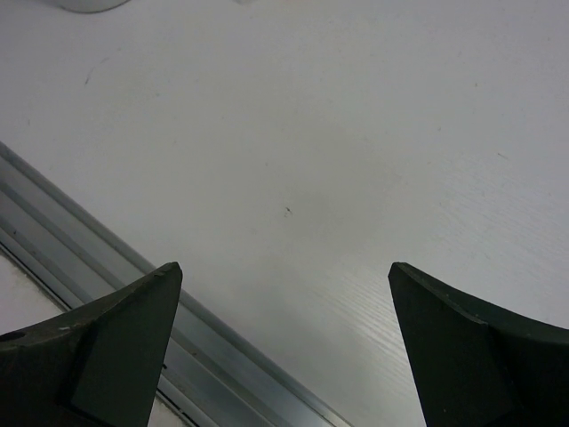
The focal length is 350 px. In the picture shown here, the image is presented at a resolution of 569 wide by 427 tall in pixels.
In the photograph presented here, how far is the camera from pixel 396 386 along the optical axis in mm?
273

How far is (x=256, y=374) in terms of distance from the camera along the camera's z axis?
0.949 feet

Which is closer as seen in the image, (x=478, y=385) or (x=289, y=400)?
(x=478, y=385)

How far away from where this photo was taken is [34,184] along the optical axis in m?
0.375

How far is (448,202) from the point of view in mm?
313

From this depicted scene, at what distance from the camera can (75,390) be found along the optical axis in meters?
0.077

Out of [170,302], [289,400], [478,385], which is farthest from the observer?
[289,400]

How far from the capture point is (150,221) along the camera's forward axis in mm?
343

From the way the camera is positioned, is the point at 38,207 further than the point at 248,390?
Yes

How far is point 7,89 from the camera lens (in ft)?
1.378

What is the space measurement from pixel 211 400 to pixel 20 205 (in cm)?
28.8

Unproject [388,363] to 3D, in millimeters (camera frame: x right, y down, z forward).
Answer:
(80, 118, 279)

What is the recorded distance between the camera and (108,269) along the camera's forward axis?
334 mm

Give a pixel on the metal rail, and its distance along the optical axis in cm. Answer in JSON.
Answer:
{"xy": [107, 258], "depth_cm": 33.8}

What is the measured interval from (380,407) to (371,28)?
1.229 feet

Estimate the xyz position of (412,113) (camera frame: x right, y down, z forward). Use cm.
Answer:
(12.3, -10.2, 34.5)

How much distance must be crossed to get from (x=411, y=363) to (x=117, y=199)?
1.063 feet

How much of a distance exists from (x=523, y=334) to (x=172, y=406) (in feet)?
0.970
